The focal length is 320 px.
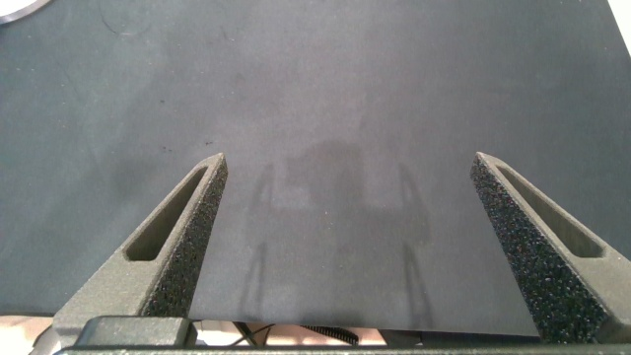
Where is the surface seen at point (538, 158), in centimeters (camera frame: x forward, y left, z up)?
(25.7, -17.7, 1.6)

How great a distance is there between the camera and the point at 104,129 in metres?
0.254

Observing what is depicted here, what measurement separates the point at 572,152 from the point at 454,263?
0.143 meters

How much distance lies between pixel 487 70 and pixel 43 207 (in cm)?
37.5

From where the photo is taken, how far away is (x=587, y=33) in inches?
12.09

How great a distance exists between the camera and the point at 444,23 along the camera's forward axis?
1.005ft

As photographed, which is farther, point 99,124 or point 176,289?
point 99,124

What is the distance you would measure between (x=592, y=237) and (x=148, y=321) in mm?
107

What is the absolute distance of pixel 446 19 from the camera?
0.308 metres

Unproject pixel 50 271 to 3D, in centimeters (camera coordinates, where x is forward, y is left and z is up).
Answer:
(21.5, 18.2, -6.3)

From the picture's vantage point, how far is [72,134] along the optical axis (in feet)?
0.826

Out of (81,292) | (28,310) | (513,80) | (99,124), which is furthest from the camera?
(513,80)

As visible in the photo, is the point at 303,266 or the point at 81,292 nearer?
the point at 81,292

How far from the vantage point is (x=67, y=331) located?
63 millimetres

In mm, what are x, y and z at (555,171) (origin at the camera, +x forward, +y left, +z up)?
(253, -188, 6)

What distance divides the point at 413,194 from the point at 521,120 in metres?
0.120

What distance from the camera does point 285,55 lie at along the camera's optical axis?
0.286 m

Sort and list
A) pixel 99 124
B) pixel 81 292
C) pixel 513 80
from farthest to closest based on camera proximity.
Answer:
pixel 513 80, pixel 99 124, pixel 81 292

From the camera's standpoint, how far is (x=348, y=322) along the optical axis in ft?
0.685

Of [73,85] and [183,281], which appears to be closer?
[183,281]

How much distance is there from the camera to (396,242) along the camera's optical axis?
22.9 cm

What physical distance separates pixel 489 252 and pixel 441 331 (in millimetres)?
66

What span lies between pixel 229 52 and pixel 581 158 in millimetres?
310
